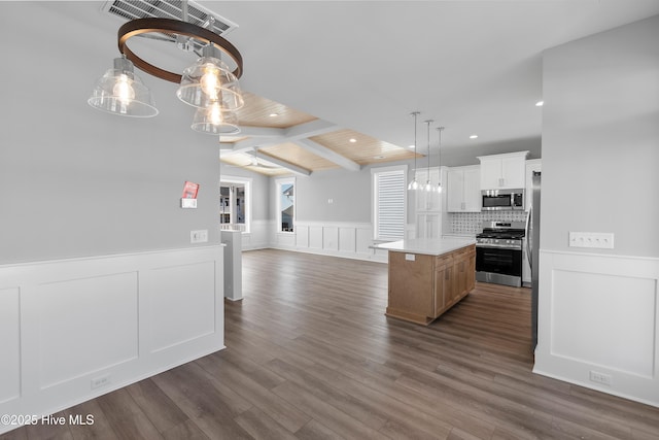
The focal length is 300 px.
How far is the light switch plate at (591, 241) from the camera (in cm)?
230.5
